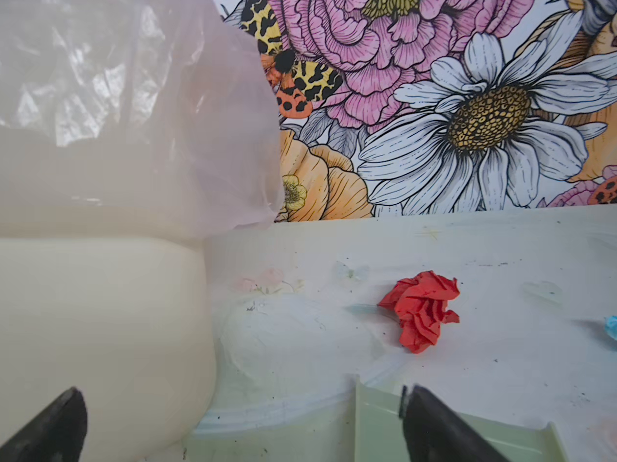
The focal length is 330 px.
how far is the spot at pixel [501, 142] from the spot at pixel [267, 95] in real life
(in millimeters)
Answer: Estimated: 452 millimeters.
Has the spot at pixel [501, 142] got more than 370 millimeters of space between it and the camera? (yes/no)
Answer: Yes.
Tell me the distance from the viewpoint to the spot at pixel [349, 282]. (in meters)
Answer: Somewhere near 0.401 meters.
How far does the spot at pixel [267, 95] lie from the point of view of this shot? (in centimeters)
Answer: Looks like 18.1 centimeters.
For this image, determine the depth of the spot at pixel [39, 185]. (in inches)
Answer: Close to 3.5 inches.
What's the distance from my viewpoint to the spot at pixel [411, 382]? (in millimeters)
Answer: Roughly 296 millimeters.
